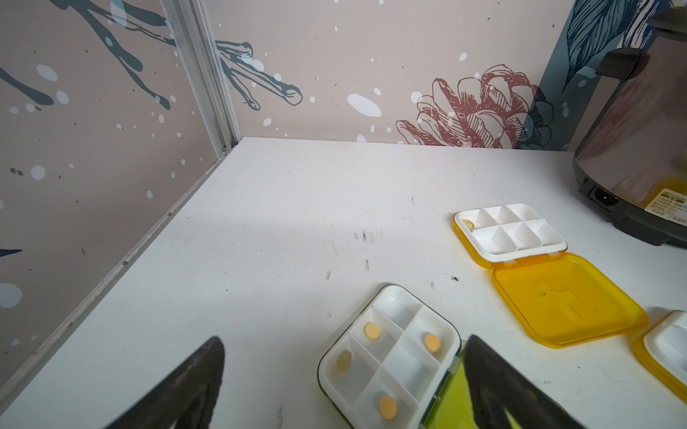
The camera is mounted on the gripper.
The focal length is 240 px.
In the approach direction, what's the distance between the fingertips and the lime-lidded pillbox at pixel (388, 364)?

Approx. 4.3 centimetres

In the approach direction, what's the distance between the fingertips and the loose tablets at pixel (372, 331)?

Approx. 6.4 centimetres

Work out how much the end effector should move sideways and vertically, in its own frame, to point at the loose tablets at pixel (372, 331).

2.4 centimetres right and 7.4 centimetres down

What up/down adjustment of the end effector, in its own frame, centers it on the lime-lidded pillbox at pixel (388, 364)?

8.0 centimetres down

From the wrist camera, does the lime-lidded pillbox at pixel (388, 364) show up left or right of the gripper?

Right

